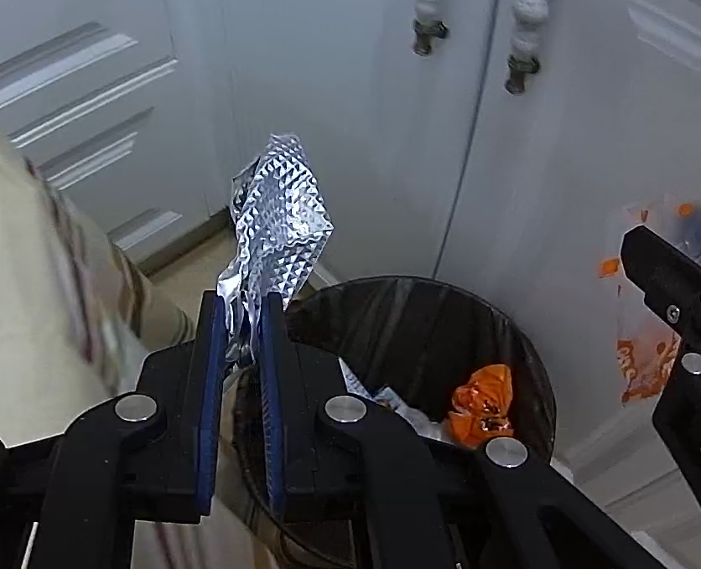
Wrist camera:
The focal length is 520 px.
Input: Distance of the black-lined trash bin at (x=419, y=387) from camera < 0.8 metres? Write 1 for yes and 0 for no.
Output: 1
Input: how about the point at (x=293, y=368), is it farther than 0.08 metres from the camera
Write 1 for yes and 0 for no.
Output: 1
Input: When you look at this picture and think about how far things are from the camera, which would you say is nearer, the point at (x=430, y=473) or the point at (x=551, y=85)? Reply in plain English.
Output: For the point at (x=430, y=473) versus the point at (x=551, y=85), closer to the camera is the point at (x=430, y=473).
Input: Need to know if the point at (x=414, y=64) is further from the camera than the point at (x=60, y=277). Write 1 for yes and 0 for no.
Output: 1
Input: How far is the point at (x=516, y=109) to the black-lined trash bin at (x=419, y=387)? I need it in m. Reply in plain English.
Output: The black-lined trash bin at (x=419, y=387) lies at a distance from the point at (x=516, y=109) of about 0.292 metres.
